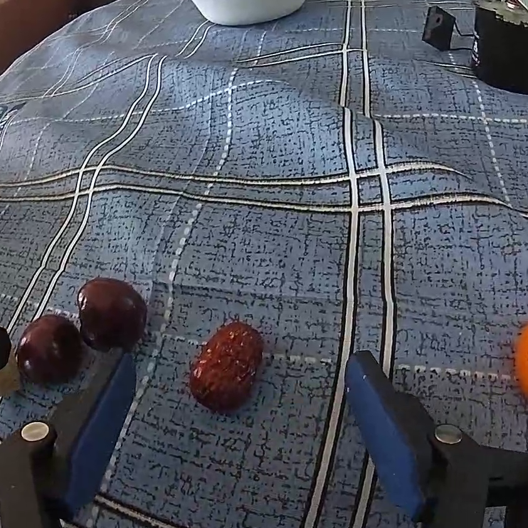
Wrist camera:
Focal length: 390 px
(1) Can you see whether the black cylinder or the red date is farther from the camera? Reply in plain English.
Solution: The black cylinder is further.
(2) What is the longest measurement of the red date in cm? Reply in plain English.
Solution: My estimate is 3.2 cm.
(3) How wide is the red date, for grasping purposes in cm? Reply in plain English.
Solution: About 2.1 cm across.
